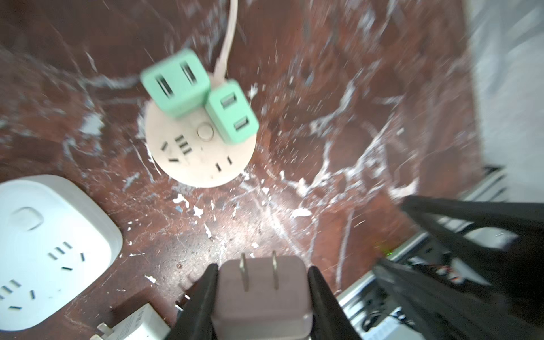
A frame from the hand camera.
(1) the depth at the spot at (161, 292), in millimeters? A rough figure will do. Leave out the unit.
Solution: 214
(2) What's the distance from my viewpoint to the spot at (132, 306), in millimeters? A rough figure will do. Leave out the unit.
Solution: 206
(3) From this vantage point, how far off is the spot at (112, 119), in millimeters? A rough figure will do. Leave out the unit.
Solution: 182
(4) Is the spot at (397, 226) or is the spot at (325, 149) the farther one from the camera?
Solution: spot at (397, 226)
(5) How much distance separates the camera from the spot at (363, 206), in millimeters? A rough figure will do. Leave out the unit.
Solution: 297
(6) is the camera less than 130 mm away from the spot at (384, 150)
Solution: no
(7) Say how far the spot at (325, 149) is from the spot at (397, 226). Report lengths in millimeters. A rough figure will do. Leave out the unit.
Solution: 195
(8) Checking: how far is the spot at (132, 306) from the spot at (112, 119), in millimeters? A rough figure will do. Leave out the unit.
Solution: 185
